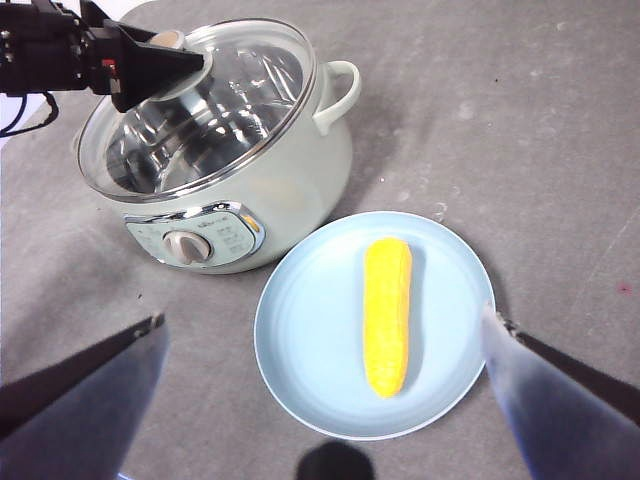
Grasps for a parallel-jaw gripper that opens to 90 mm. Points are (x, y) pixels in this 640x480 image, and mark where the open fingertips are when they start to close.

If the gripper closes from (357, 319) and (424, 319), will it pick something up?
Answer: Yes

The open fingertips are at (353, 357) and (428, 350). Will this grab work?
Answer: Yes

